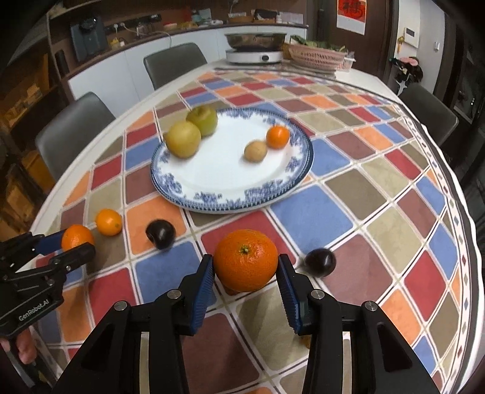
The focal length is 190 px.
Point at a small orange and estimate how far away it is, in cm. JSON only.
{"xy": [245, 256], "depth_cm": 10.5}
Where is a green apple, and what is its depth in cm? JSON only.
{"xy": [202, 116], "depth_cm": 23.7}
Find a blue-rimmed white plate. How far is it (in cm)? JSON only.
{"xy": [216, 181], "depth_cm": 21.3}
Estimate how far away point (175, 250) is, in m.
0.169
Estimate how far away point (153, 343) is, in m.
0.047
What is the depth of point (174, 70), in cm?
66.3
